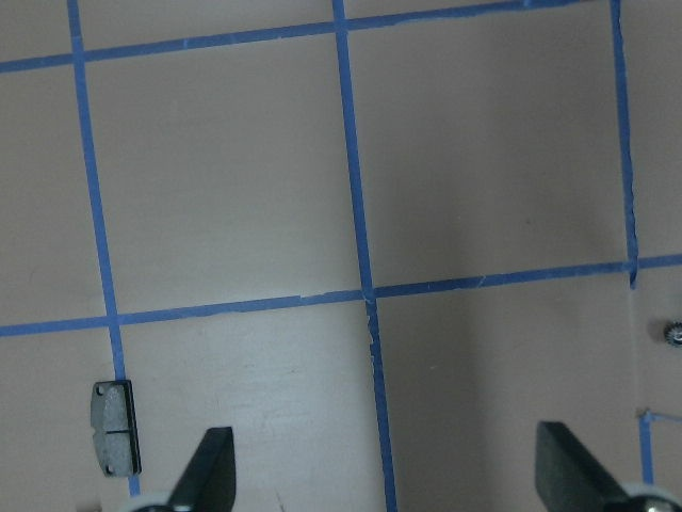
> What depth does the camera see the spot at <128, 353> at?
Looks like 46.2 centimeters.
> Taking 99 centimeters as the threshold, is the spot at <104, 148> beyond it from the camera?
No.
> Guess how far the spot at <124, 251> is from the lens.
About 45.6 centimeters.
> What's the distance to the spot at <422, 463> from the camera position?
Approximately 46.3 centimeters.
